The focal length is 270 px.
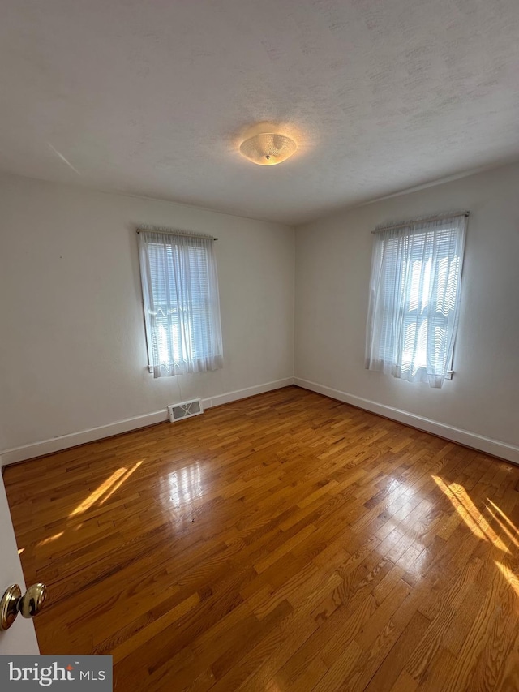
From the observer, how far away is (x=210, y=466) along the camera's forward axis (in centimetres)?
232

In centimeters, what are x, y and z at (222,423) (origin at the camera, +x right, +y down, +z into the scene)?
(-43, 91, 312)

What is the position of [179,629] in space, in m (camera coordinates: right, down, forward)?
(-0.36, 1.26, 1.18)

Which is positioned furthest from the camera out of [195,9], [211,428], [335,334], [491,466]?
[335,334]

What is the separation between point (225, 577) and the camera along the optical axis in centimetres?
140

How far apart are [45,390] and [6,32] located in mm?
2409

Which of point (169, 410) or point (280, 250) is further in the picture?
point (280, 250)

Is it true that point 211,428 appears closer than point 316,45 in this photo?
No

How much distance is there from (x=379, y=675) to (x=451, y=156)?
3048mm

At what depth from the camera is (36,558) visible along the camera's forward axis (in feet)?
4.96

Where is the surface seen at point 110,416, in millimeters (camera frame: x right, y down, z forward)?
(-1595, 756, 2850)

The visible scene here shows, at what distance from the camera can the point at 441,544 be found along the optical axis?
1568mm

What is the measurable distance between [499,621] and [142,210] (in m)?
3.82

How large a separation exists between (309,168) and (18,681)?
9.13 feet

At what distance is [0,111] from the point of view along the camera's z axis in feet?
4.66

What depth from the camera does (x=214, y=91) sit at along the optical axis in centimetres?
132

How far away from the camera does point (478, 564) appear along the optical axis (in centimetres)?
146

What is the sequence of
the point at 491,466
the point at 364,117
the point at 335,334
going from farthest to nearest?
the point at 335,334
the point at 491,466
the point at 364,117

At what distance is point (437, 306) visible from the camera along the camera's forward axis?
2.55m

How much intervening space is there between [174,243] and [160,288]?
52 cm

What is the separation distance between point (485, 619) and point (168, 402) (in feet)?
9.69

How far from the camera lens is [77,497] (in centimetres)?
198

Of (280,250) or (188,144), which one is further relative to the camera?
(280,250)
